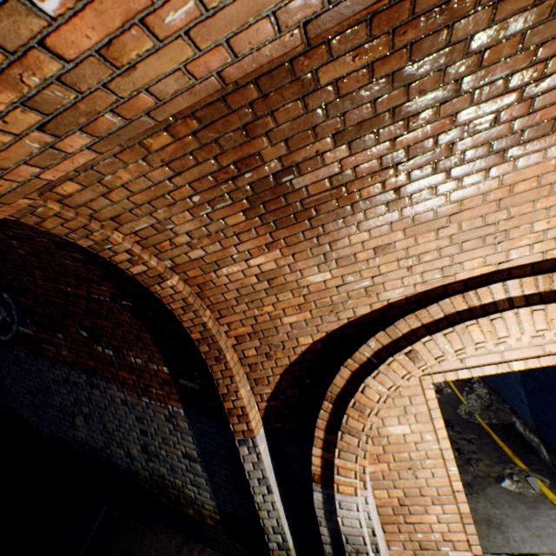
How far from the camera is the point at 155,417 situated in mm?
3607

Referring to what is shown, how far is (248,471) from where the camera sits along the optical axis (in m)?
3.04

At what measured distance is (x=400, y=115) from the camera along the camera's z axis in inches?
56.7

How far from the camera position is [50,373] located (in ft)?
13.4

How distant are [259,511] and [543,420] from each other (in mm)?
3989

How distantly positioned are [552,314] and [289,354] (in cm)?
215

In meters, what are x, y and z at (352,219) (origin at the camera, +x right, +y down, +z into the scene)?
(0.54, -0.43, 2.04)

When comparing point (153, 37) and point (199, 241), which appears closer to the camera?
point (153, 37)

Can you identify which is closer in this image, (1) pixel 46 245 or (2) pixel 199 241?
(2) pixel 199 241

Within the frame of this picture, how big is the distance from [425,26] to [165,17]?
99 centimetres

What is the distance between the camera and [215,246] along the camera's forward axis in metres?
2.21

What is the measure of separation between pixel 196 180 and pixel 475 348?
2.50 meters

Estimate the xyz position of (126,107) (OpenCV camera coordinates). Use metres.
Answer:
(-0.53, -0.60, 0.98)

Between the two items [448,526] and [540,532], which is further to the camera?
[540,532]

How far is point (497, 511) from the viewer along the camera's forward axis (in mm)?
3453

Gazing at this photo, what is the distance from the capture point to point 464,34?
44.8 inches

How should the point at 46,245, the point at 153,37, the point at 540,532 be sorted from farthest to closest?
1. the point at 540,532
2. the point at 46,245
3. the point at 153,37

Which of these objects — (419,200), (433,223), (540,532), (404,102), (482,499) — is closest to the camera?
(404,102)

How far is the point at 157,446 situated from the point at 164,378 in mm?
981

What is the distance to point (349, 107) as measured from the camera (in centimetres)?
136

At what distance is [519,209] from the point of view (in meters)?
1.95

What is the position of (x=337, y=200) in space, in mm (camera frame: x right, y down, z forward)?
(408, -533, 1905)

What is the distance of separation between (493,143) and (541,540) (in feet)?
13.8
